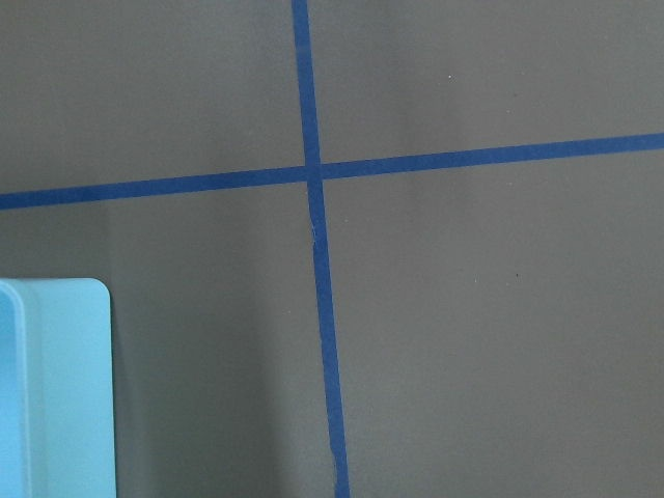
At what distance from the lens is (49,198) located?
0.317 m

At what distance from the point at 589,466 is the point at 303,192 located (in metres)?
0.267

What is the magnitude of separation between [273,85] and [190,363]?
0.632ft

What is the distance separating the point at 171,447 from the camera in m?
0.320

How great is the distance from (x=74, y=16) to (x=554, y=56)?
1.046ft

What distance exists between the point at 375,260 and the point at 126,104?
0.638 ft

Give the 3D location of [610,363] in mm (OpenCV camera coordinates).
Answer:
(187, 78, 320)

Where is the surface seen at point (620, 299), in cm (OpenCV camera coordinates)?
(19.3, 3.5, 32.0)

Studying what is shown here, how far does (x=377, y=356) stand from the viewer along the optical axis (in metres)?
0.319

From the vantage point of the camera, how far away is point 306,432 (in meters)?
0.320

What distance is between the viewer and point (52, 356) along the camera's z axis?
0.237 m

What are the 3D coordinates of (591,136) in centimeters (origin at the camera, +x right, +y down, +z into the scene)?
(17.2, -7.4, 31.7)

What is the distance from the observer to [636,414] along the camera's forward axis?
0.321 meters

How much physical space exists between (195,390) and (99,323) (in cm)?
7.6

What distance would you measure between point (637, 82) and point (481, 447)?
0.265 m

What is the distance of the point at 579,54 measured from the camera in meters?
0.317

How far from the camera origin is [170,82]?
31.6 centimetres

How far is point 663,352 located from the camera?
32.0 cm
